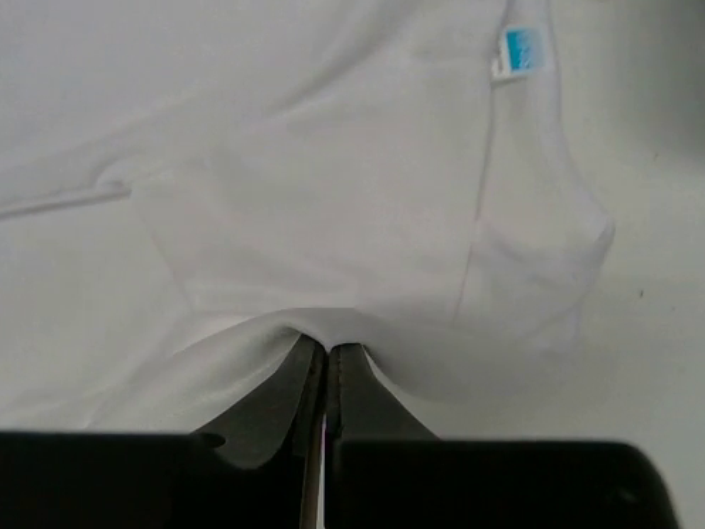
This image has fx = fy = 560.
(1) The spot at pixel column 534, row 105 — depth?
A: 454 millimeters
B: 263 millimeters
Solution: B
(2) For the log: distance between the spot at pixel column 534, row 105 and the spot at pixel column 627, row 299?
A: 158 millimeters
B: 244 millimeters
C: 377 millimeters
D: 103 millimeters
Solution: D
(3) Say the depth of the spot at pixel column 585, row 348.
A: 267 millimeters
B: 422 millimeters
Solution: A
(4) What's the depth to the spot at pixel column 47, row 82?
A: 1098 millimeters
B: 145 millimeters
C: 559 millimeters
D: 285 millimeters
Solution: D
(5) how far away is the spot at pixel column 424, row 226 from the camera in this shot
A: 270 millimeters
B: 141 millimeters
Solution: A
(6) Compute the depth of the spot at pixel column 444, row 166 in camera coordinates.
A: 268 millimeters
B: 1478 millimeters
C: 837 millimeters
D: 474 millimeters
Solution: A
